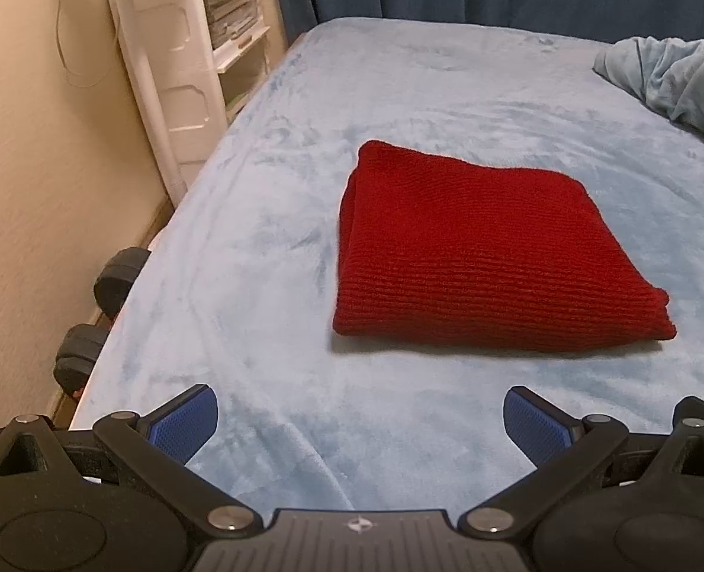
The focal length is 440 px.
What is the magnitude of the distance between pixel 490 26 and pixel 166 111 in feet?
3.278

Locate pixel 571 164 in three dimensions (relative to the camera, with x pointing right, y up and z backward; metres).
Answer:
(0.338, 0.187, -0.601)

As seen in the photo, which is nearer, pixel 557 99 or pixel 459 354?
pixel 459 354

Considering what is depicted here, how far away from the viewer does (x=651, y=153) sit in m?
0.630

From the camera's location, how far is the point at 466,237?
1.219 ft

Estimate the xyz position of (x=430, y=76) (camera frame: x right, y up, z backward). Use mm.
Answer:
(168, 452, -867)

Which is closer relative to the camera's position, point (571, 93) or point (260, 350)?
point (260, 350)

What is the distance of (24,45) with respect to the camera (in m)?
0.586

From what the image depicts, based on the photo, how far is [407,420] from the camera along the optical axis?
33.8 cm

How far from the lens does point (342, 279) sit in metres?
0.363

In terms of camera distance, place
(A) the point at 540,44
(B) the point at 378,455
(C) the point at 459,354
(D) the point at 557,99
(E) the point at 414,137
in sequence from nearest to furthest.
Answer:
1. (B) the point at 378,455
2. (C) the point at 459,354
3. (E) the point at 414,137
4. (D) the point at 557,99
5. (A) the point at 540,44

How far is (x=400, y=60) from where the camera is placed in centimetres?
94.6

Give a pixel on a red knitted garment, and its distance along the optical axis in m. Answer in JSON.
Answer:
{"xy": [486, 254], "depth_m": 0.358}

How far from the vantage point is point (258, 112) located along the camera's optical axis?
0.763m

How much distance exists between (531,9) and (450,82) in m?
0.644

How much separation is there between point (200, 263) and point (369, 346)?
8.78 inches

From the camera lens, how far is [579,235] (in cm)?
37.6

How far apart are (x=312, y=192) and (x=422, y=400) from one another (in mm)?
323

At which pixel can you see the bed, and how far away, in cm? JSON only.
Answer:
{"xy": [270, 219], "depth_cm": 52.7}
